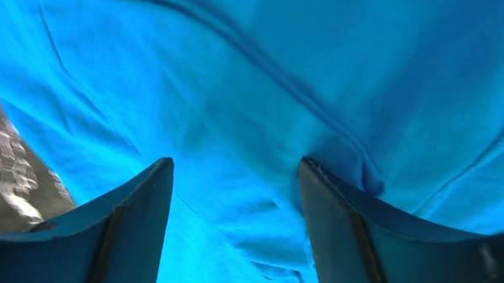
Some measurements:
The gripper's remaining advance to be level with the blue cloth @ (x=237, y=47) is 2.1cm.
